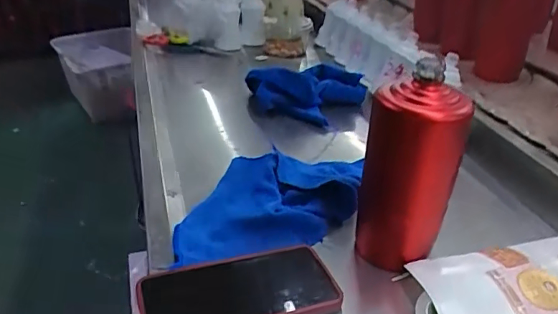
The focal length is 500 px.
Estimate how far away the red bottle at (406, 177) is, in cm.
45.9
